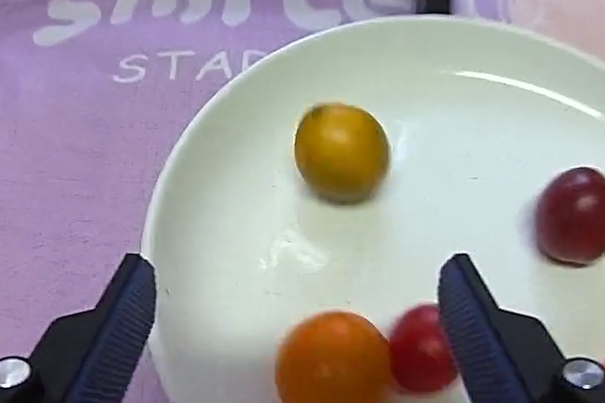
Q1. Would you mind estimating how wide the yellow-green fruit is?
a: 3.8cm
b: 7.5cm
A1. a

Q2. What's the z-distance of the white plate from the camera?
a: 16.4cm
b: 9.9cm
c: 27.3cm
d: 45.4cm
A2. c

Q3. Tell me how far into the scene the yellow-green fruit sits, measured from the camera.
a: 21.3cm
b: 13.6cm
A3. a

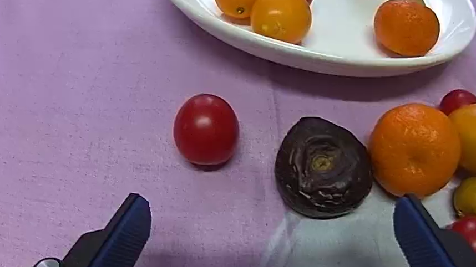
Q4. Would you mind estimating how wide the lone red tomato is?
a: 1.5cm
b: 3.0cm
A4. b

Q5. What's the z-distance of the purple tablecloth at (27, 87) from the camera?
a: 17.4cm
b: 59.0cm
c: 32.1cm
A5. a

Q6. Tell me how far into the scene the lone red tomato sits, measured from the camera.
a: 6.8cm
b: 14.6cm
A6. b

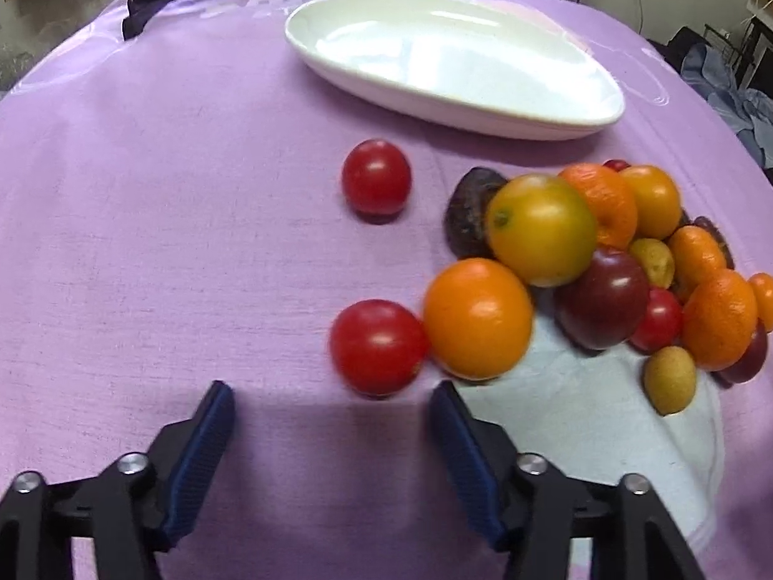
Q7. Would you mind estimating how wide the glossy red tomato is?
a: 1.7cm
b: 0.9cm
c: 0.5cm
d: 2.9cm
A7. d

Q8. What's the z-distance of the smooth orange from the camera?
a: 10.7cm
b: 20.8cm
A8. a

Q9. Tell me how far into the scene the glossy red tomato sits, measured from the camera.
a: 10.7cm
b: 21.2cm
c: 5.4cm
A9. a

